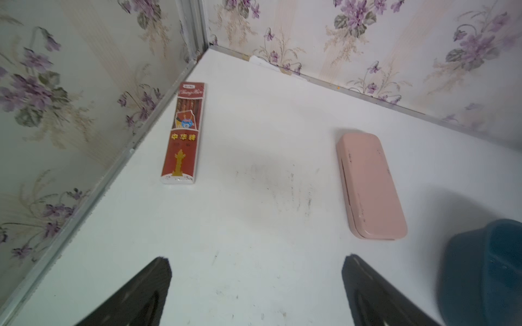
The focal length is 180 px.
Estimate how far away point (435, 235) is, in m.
0.285
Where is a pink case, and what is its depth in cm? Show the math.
Location: (370, 185)
Edge pixels: (352, 131), (381, 239)
Span in pixels = √((381 - 352)² + (239 - 131)²) = 112 px
Physical span ≈ 16.4 cm
Depth = focal length × physical span / span in pixels = 180 × 16.4 / 112 = 26.4 cm
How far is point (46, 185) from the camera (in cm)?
25.5
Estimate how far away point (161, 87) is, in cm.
40.7
